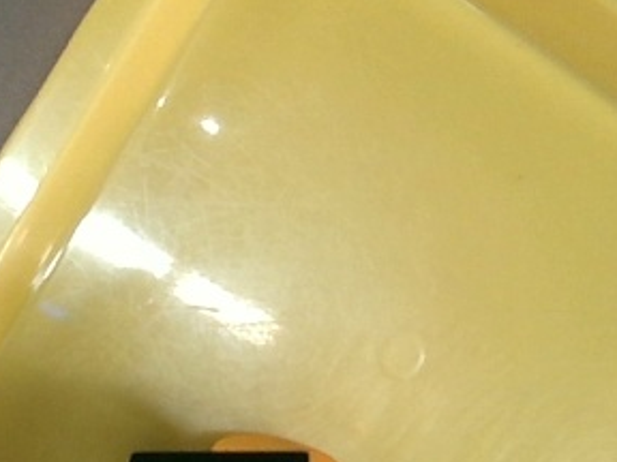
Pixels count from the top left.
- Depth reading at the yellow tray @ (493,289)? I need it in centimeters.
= 27.7
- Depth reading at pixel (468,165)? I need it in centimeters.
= 27.7
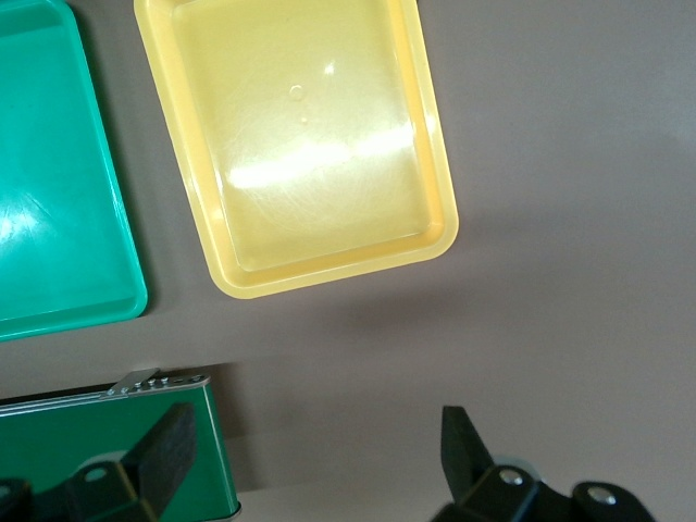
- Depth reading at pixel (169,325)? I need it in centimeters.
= 48.7
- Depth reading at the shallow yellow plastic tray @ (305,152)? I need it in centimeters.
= 44.6
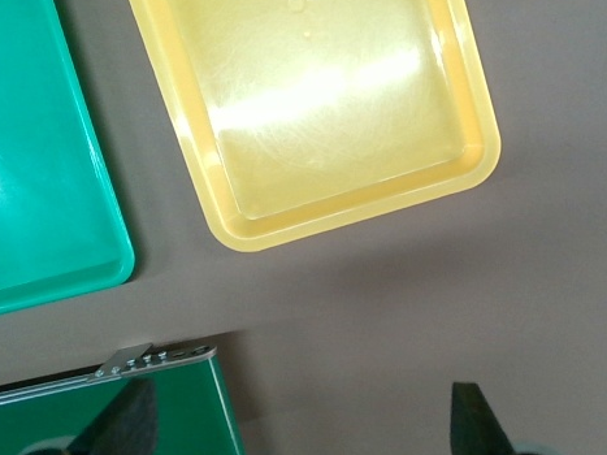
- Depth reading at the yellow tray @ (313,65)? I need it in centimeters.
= 44.4
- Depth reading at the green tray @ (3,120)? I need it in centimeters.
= 48.5
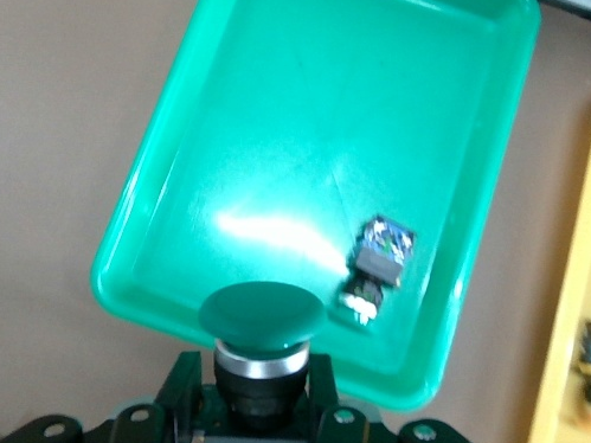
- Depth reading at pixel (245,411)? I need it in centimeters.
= 12.7
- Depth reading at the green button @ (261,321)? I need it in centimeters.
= 13.1
